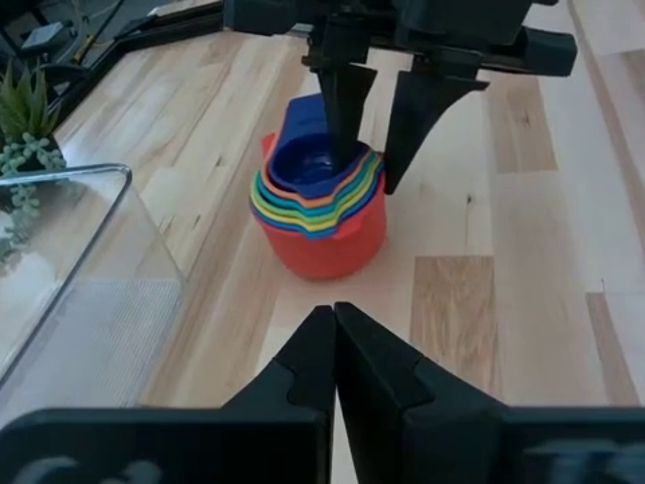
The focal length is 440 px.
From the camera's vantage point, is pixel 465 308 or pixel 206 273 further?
pixel 206 273

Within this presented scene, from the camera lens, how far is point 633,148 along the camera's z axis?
11.64 inches

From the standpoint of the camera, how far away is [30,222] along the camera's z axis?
1.333 feet

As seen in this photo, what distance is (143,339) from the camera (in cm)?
28.8

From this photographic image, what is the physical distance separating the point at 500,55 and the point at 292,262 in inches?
6.34

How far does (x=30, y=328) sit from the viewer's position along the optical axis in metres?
0.32

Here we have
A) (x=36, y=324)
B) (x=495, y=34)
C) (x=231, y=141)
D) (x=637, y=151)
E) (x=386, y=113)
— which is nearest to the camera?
(x=495, y=34)

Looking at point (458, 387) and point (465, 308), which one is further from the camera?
point (465, 308)

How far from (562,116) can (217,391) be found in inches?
12.20

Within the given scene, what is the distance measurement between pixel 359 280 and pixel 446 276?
5.2cm

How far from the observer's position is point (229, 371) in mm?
256

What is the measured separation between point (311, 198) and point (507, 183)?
0.473ft

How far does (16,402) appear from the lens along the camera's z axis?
0.28 metres

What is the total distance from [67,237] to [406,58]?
374 mm

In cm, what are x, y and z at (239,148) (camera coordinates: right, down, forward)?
(-8.0, -8.9, 41.3)

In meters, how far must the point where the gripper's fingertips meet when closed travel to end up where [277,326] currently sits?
0.17

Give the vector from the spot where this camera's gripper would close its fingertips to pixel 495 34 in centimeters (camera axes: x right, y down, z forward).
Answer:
(6.6, -10.2, 6.7)

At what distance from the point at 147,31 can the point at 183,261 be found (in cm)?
52.3

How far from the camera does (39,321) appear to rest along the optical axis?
32.3 centimetres

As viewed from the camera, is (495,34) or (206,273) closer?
(495,34)

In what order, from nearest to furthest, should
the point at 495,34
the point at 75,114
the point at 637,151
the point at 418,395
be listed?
1. the point at 418,395
2. the point at 495,34
3. the point at 637,151
4. the point at 75,114

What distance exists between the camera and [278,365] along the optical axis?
0.233ft

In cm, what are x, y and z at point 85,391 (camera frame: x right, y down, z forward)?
(-15.5, 9.8, 27.0)

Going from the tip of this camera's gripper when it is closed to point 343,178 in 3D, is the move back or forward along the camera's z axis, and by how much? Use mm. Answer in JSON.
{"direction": "forward", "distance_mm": 137}

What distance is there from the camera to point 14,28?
3.48m

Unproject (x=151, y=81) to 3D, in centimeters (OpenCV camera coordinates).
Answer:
(-23.6, -22.0, 58.2)

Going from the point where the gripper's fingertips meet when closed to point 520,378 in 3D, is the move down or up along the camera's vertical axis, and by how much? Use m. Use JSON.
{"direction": "down", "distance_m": 0.046}
